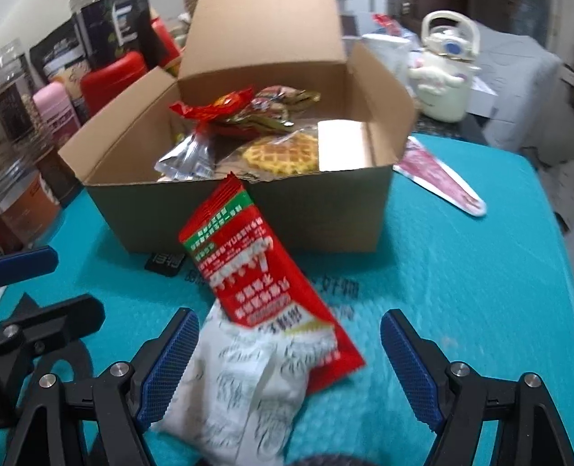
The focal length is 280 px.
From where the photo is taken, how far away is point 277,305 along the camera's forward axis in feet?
0.50

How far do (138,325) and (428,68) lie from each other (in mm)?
487

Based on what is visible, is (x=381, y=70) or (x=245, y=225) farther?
(x=381, y=70)

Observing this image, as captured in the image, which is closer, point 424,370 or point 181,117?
point 424,370

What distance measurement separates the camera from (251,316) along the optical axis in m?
0.16

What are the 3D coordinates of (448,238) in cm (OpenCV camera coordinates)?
(14.4, 0.5, 22.1)

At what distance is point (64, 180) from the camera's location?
0.30 metres

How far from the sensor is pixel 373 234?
20.6 cm

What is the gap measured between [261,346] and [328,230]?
0.10 m

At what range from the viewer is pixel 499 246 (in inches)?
8.04

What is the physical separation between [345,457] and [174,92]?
0.42 meters

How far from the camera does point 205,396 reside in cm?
11.4

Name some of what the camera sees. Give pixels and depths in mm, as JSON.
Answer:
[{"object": "white kettle", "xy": [445, 69], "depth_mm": 318}, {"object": "open cardboard box", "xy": [311, 216], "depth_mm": 186}, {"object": "flat pink packet", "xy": [440, 183], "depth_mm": 260}, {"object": "white printed packet", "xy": [246, 396], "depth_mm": 111}, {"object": "red snack packet", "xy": [259, 269], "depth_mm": 155}]

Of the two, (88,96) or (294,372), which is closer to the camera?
(294,372)

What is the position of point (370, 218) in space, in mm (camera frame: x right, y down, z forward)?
(58, -11, 190)

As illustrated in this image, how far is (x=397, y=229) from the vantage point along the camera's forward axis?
0.23 m

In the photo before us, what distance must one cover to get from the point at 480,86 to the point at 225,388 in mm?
632

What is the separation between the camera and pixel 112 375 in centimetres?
6.5
